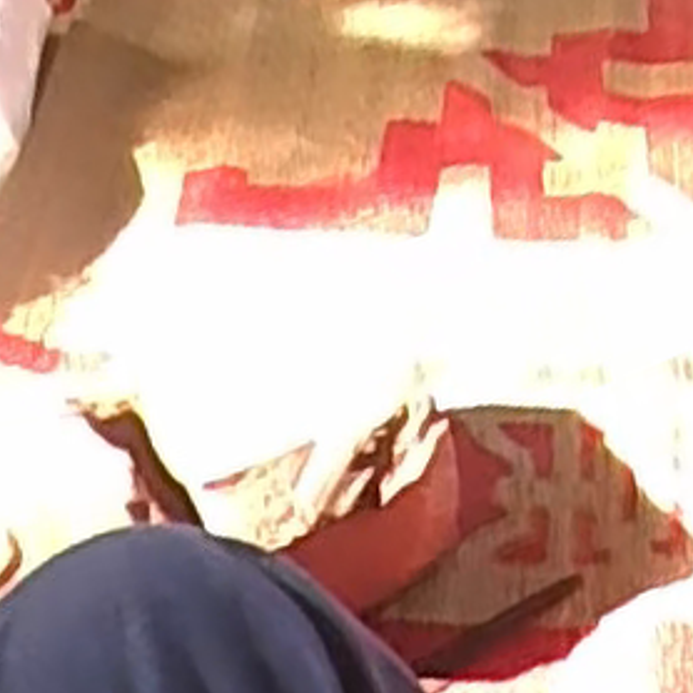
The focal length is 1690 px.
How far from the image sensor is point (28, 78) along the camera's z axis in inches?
37.65

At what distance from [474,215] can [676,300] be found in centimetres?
12.7

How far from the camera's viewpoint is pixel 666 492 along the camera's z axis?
0.750m

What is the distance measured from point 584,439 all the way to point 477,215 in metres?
0.162

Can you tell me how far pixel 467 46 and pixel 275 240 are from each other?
204mm

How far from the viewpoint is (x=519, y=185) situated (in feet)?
2.985

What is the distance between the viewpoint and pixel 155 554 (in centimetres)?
44.5

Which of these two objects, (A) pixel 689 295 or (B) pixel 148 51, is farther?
(B) pixel 148 51

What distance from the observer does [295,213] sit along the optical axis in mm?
911

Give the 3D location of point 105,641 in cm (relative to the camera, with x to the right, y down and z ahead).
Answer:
(-5.9, 7.3, 42.0)

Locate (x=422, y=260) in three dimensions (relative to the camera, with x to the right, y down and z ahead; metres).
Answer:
(0.039, -0.044, 0.875)

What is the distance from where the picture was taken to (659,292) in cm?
82.9

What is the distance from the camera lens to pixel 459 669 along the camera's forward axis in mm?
695

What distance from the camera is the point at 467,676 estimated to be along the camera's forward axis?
69.1 cm

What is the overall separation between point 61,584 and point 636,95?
23.83 inches

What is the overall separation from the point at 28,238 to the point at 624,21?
14.96 inches

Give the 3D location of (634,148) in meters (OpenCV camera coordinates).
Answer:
(0.159, -0.110, 0.930)

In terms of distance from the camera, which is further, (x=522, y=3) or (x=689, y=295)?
(x=522, y=3)

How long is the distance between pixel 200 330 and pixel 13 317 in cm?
9.3

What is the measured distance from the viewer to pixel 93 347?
857mm
